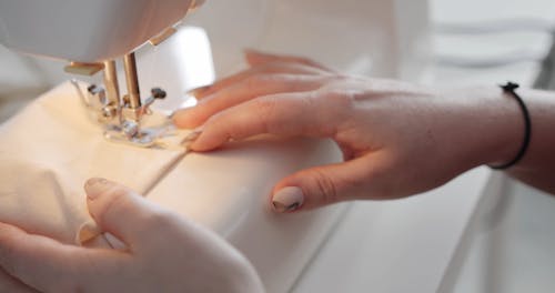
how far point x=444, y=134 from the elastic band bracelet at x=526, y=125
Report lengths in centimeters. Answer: 6.9 cm.
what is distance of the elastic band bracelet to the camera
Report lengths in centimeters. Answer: 55.9 cm.
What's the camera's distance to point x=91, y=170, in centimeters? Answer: 46.7 cm.
